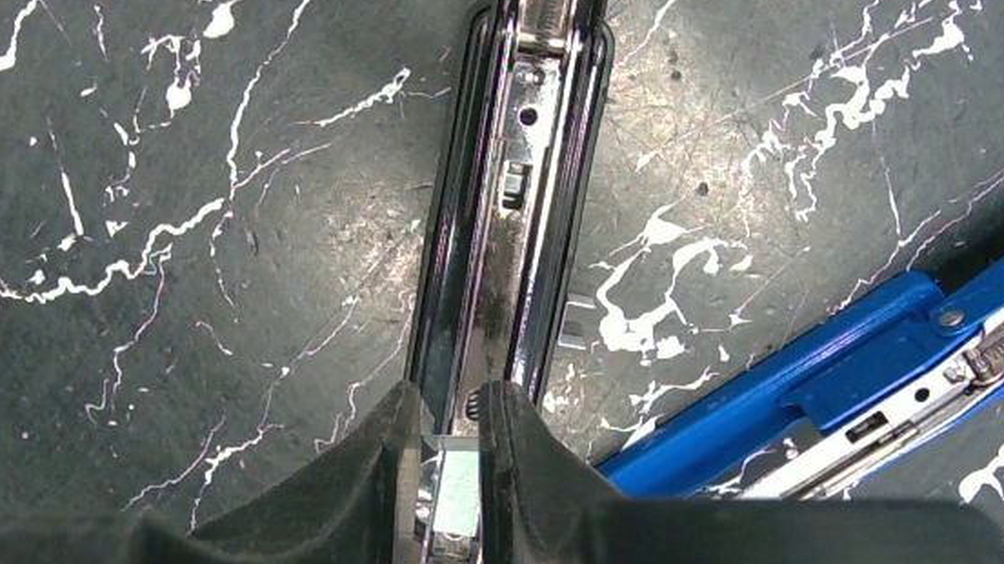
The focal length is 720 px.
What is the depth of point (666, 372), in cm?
20.6
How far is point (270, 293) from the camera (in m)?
0.20
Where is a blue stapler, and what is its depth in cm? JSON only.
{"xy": [901, 366], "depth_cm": 17.5}
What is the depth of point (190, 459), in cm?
22.3
